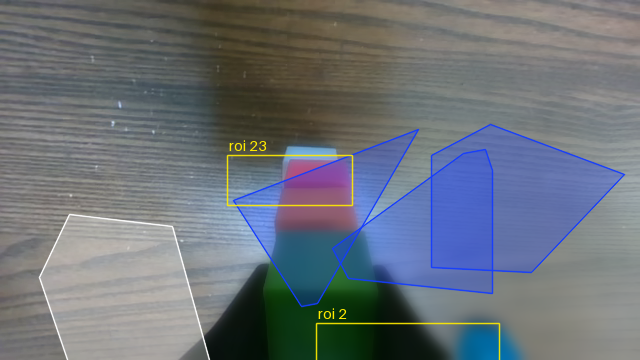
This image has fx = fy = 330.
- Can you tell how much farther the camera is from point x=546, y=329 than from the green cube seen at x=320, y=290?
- ~14.5 centimeters.
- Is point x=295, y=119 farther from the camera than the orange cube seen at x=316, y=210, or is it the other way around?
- Point x=295, y=119.
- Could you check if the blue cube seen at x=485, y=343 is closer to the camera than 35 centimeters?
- Yes.
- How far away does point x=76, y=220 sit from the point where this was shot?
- ~18.7 centimeters.
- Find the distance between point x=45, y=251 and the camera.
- ~19.4 centimeters.
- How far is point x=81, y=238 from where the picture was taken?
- ~19.1 centimeters.
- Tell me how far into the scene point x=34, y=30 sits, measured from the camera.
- ~15.3 centimeters.
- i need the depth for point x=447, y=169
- ~17.9 centimeters.
